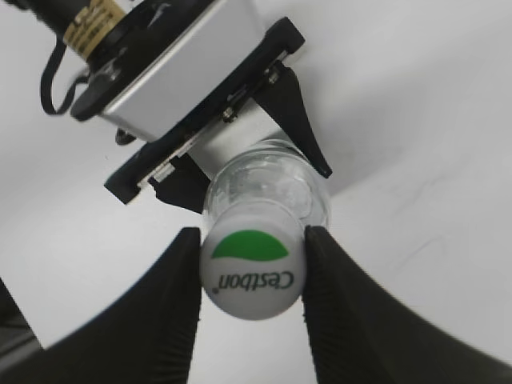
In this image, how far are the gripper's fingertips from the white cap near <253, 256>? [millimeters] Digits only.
17
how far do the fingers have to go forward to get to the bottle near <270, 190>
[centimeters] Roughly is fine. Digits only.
4
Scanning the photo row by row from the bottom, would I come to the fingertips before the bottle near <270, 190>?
yes
